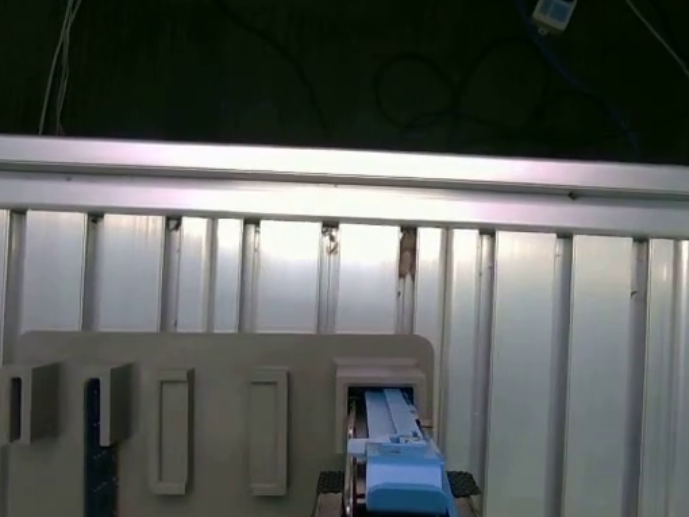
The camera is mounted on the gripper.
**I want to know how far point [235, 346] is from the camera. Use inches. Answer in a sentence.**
The range from the camera to point [235, 346] is 10.3 inches.

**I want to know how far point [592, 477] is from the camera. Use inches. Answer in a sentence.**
The range from the camera to point [592, 477] is 10.4 inches.

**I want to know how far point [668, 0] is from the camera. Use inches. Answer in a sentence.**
The range from the camera to point [668, 0] is 44.8 inches.

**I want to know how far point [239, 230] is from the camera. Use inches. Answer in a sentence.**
The range from the camera to point [239, 230] is 10.9 inches.

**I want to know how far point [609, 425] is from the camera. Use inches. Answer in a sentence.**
The range from the camera to point [609, 425] is 10.5 inches.

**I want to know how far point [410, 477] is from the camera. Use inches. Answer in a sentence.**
The range from the camera to point [410, 477] is 4.9 inches.

